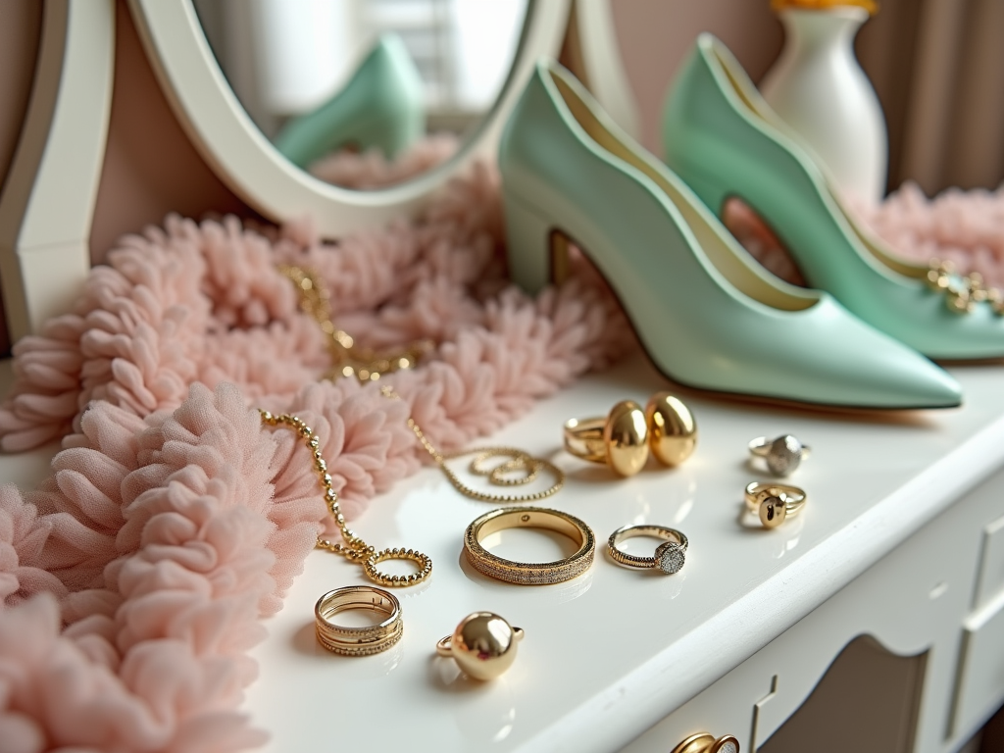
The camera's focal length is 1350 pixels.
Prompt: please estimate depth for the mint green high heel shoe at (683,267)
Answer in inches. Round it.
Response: 21in

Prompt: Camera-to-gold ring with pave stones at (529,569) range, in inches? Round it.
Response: 16in

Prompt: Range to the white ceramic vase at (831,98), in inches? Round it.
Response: 27in

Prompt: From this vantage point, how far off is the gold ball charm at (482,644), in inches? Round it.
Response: 14in

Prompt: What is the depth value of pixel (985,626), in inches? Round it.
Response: 22in

